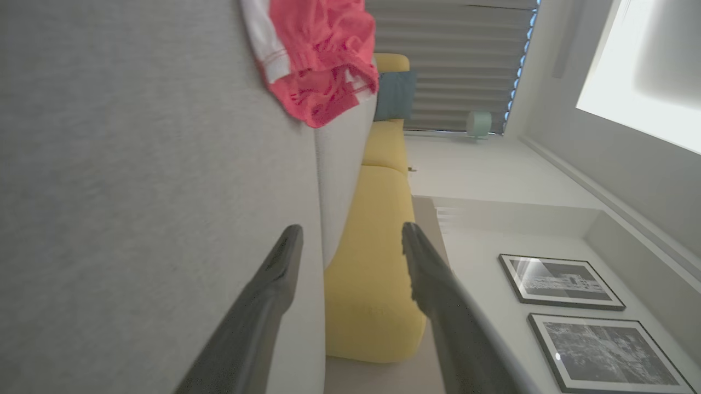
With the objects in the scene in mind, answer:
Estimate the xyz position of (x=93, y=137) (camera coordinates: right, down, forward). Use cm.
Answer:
(-9.9, -2.7, 9.8)

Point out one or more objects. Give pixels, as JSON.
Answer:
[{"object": "garment", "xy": [318, 61]}]

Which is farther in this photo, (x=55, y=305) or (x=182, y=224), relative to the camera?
(x=182, y=224)

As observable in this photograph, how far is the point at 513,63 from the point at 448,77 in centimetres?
80.4

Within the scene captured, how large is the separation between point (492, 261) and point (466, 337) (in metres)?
2.082

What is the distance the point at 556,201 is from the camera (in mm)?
2085

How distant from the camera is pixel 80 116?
93 mm

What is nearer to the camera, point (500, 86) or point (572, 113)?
point (572, 113)

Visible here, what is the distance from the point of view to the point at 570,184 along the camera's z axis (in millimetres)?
2363

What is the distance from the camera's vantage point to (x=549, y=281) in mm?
1669

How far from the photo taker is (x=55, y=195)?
89 mm

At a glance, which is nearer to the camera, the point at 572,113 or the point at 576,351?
the point at 576,351

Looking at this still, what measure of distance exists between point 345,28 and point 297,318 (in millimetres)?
354

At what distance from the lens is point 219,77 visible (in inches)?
6.50

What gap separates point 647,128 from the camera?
1.865 metres

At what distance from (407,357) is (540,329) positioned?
93.4 cm

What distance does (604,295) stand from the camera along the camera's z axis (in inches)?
61.60

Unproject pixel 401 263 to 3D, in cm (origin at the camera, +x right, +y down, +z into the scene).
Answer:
(18.2, 19.7, 96.0)
